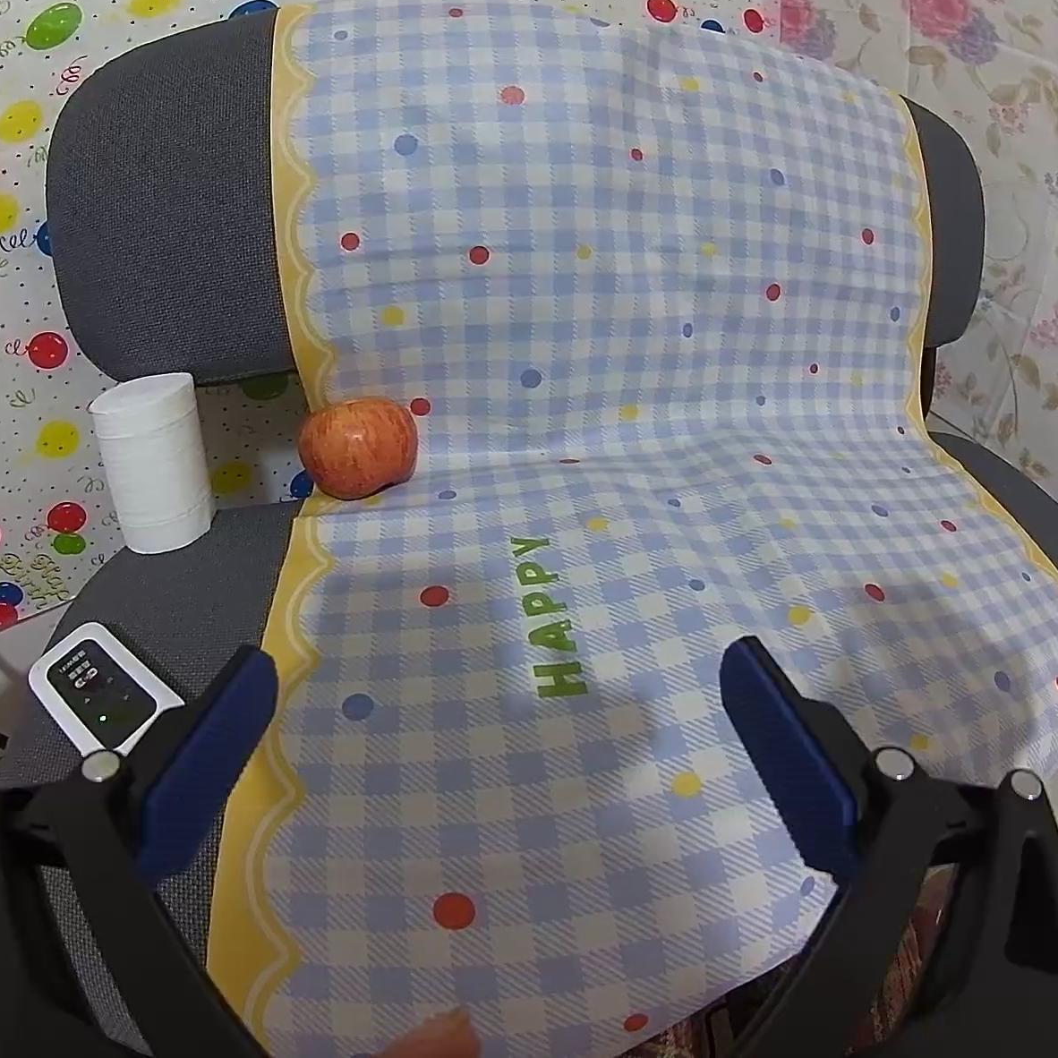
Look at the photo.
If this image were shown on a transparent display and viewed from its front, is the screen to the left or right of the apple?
left
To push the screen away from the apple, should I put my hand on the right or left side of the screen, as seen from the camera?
right
